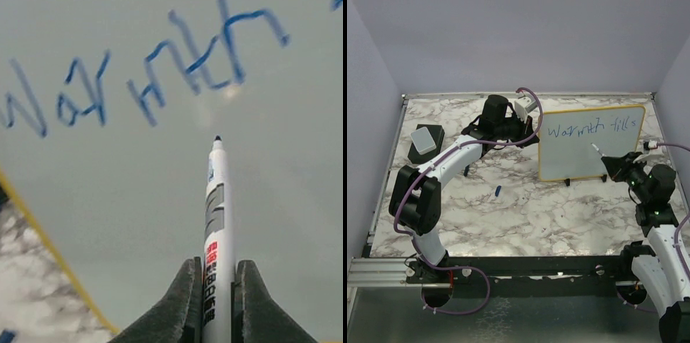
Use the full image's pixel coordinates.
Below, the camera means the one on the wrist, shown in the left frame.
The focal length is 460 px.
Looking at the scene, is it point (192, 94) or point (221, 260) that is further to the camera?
point (192, 94)

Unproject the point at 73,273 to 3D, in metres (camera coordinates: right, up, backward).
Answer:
(-0.074, -0.079, -0.361)

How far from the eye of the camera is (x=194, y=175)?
0.255m

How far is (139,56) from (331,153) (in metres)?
0.103

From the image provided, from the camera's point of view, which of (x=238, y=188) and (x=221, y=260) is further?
(x=238, y=188)

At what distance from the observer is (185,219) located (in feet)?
0.915

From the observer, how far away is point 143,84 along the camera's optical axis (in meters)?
0.237

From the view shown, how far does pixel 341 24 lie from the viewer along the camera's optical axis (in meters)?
0.176

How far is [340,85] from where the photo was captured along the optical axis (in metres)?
0.189

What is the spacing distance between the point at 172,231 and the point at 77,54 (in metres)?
0.116

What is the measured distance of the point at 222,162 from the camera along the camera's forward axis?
0.176 m

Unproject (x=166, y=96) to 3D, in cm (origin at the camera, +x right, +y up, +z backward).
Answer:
(-0.2, 3.7, -23.5)

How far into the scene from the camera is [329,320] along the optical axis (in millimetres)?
273

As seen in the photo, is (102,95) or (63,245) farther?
(63,245)

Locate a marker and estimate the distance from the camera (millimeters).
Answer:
(215, 232), 146 millimeters

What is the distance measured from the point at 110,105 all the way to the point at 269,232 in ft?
0.364

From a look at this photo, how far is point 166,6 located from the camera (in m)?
0.210

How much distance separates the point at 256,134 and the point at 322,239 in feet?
0.232
